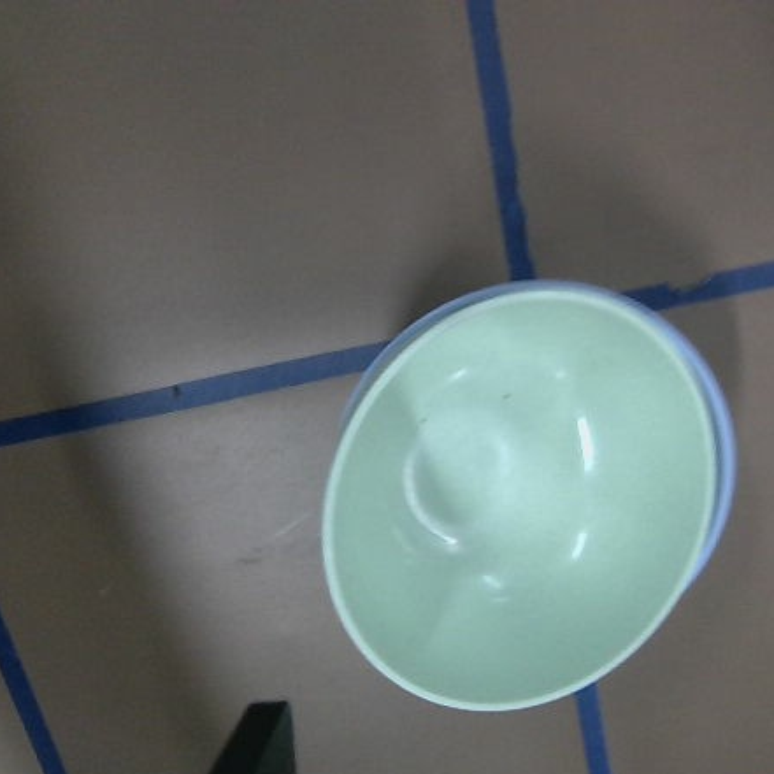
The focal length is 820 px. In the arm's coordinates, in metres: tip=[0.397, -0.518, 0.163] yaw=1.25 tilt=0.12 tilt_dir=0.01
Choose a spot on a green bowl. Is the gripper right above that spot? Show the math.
Green bowl: pixel (525, 508)
Going straight down, the gripper lands at: (490, 480)
Gap right in the picture: about 0.014 m
Gap up in the picture: about -0.013 m
Picture right, in the arm's axes = (cos(yaw), sin(yaw)) = (cos(1.25), sin(1.25)) = (0.315, 0.949)
Picture up, in the arm's axes = (-sin(yaw), cos(yaw)) = (-0.949, 0.315)
Move = gap right * picture right + gap up * picture up = 0.014 * (0.315, 0.949) + (-0.013) * (-0.949, 0.315) = (0.017, 0.009) m
Target = tip + move = (0.397, -0.518) + (0.017, 0.009) = (0.414, -0.509) m
Length of the move = sqrt(0.017^2 + 0.009^2) = 0.019 m
Lined up (within 0.02 m)? 0.019 < 0.02, so yes
